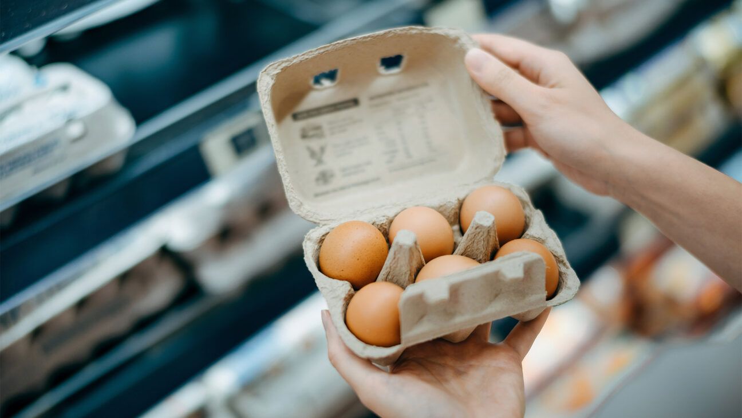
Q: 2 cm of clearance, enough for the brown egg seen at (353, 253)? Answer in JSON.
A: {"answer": false}
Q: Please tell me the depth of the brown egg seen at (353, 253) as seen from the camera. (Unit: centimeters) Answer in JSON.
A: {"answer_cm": 37.2}
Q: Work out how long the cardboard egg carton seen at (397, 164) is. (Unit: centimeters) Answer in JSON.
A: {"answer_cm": 21.4}
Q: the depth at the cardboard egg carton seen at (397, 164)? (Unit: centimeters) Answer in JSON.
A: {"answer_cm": 43.7}
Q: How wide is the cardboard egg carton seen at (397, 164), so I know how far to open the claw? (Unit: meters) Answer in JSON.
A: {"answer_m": 0.149}
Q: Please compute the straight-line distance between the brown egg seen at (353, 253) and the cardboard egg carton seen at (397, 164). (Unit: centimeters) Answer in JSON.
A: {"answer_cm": 9.1}
